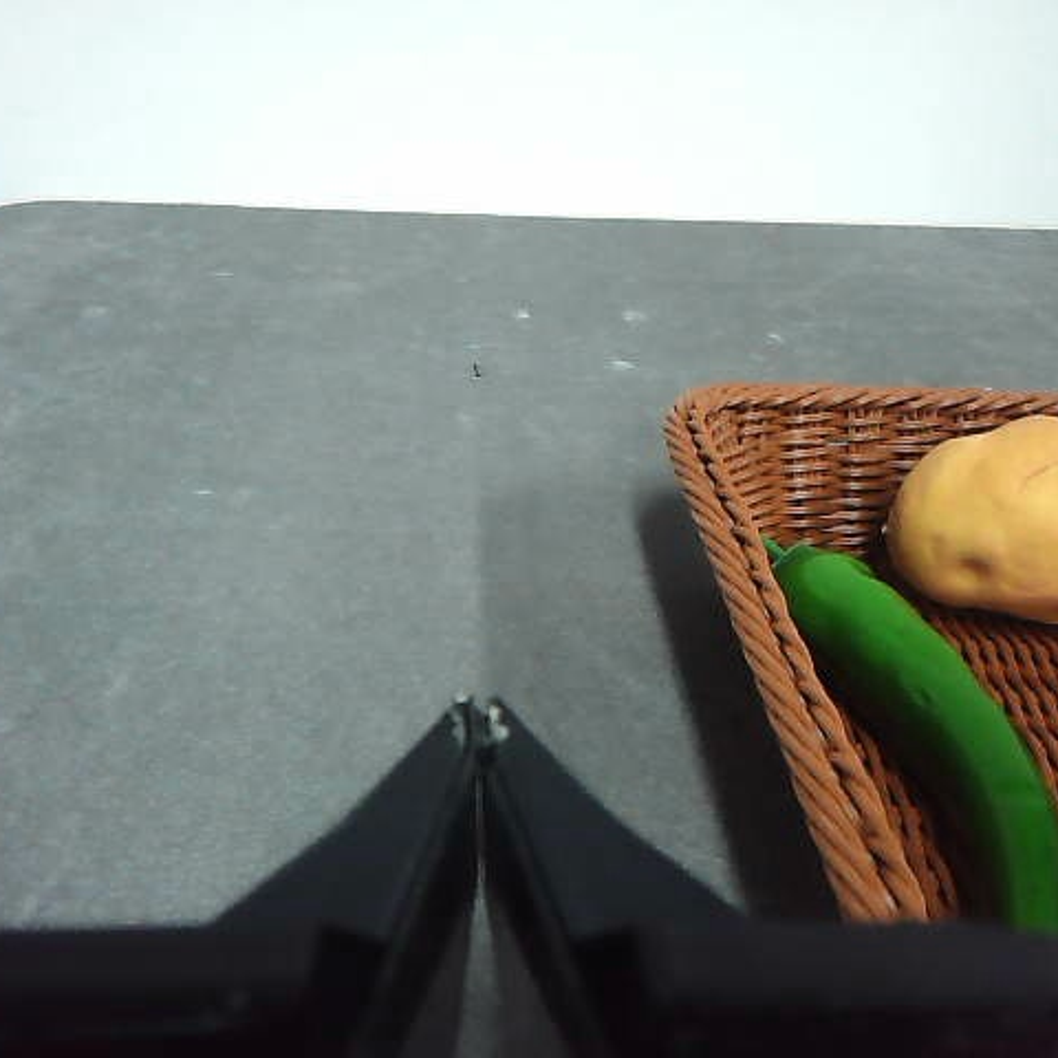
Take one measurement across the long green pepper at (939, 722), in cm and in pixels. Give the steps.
True span ≈ 2.9 cm
Opposite edges: (894, 754), (984, 691)
Span in pixels = √((984 - 894)² + (754 - 691)²) = 110 px
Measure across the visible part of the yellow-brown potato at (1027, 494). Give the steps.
True span ≈ 6.4 cm
Opposite edges: (1027, 417), (1027, 618)
Span in pixels = 618 - 417 = 201 px
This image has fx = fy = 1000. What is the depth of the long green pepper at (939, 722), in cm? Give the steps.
Distance from the camera = focal length × true span / span in pixels = 1000 × 2.9 / 110 = 26.4 cm
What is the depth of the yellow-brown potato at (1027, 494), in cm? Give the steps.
Distance from the camera = focal length × true span / span in pixels = 1000 × 6.4 / 201 = 31.8 cm
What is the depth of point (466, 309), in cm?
58.0
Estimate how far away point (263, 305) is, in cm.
57.0
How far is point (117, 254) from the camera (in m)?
0.633
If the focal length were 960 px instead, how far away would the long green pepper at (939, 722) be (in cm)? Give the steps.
Distance from the camera = focal length × true span / span in pixels = 960 × 2.9 / 110 = 25.3 cm
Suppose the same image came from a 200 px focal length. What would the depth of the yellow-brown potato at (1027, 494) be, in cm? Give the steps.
Distance from the camera = focal length × true span / span in pixels = 200 × 6.4 / 201 = 6.4 cm
